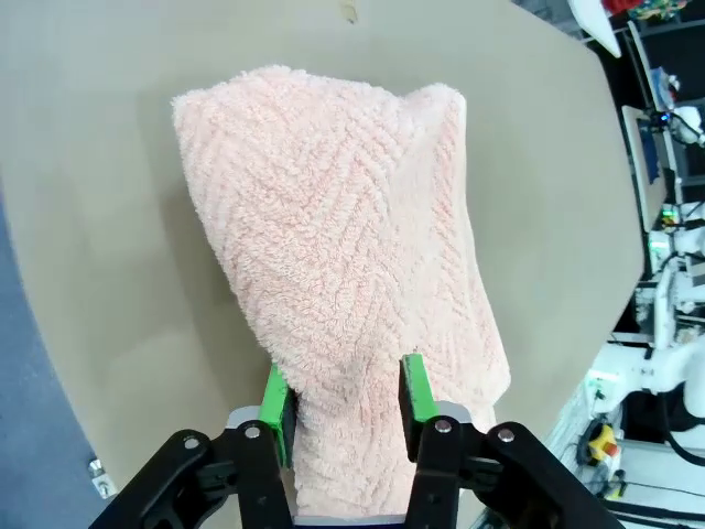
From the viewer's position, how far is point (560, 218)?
1.642 feet

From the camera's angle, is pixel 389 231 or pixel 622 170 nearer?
pixel 389 231

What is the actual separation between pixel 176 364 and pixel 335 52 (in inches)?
9.48

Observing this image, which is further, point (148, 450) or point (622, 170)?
point (622, 170)

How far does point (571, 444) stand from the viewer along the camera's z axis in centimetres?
87.1

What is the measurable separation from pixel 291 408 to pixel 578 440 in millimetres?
1074

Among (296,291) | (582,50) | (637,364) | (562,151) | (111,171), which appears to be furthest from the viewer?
(637,364)

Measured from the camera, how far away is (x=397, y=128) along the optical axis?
0.161 m

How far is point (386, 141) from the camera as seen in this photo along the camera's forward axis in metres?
0.158

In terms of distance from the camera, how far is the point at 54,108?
155 mm

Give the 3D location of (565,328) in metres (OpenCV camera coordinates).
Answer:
(0.300, 0.082, 0.502)

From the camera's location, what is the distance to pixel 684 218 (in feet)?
5.863

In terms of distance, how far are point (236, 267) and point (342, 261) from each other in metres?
0.039

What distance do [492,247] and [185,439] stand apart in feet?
1.146

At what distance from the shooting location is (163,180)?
195 mm

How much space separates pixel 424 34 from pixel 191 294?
31.8cm

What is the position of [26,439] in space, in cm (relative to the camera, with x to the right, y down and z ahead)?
(-16.6, 8.6, 14.2)

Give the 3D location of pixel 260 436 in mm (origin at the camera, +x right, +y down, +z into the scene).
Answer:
(-25, 46, 102)

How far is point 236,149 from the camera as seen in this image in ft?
0.439

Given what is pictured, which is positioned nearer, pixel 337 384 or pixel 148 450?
pixel 337 384

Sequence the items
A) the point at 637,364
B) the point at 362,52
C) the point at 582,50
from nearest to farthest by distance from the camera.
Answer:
1. the point at 362,52
2. the point at 582,50
3. the point at 637,364

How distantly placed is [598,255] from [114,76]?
2.377ft

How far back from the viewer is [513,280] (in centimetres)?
40.8
